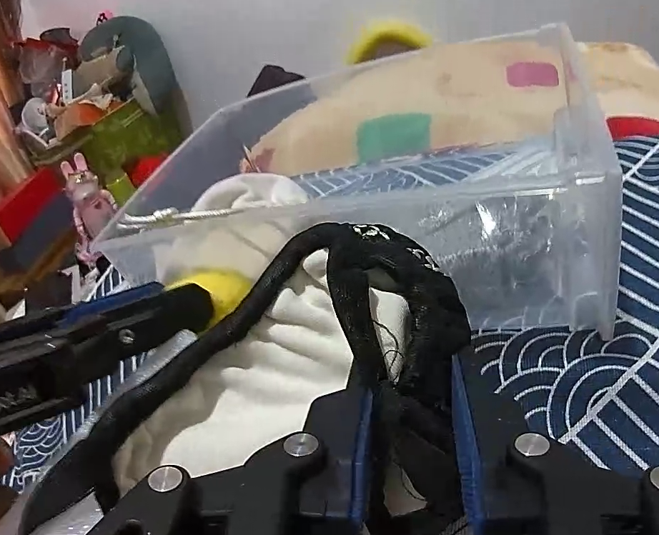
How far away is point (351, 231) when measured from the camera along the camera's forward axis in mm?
133

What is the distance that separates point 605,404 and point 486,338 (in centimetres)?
5.4

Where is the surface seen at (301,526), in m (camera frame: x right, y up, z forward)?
(-0.007, -0.046, 0.069)

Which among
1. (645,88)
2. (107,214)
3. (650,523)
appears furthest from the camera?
(107,214)

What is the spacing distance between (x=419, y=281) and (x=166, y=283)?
14.9 cm

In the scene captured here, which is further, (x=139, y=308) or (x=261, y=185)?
(x=261, y=185)

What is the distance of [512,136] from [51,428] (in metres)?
0.373

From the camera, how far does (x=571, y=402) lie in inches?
5.24

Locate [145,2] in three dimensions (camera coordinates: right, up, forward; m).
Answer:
(-0.824, 1.075, 1.496)

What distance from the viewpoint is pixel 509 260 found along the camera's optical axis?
134 millimetres

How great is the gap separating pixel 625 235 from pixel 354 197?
0.126 metres

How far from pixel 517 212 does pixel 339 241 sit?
53mm

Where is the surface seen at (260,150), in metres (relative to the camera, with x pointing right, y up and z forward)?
(-0.056, 0.091, 0.339)

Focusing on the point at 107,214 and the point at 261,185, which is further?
the point at 107,214

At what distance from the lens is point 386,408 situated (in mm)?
101

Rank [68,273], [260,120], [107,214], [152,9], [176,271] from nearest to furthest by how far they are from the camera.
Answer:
1. [176,271]
2. [260,120]
3. [68,273]
4. [107,214]
5. [152,9]

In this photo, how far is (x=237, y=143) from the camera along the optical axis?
0.335 metres

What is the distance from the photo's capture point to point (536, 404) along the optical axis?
0.140m

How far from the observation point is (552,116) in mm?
235

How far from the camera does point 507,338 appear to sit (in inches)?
6.31

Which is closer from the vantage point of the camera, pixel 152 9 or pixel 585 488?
pixel 585 488

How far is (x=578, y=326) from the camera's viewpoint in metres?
0.144

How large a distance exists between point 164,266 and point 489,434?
0.175m
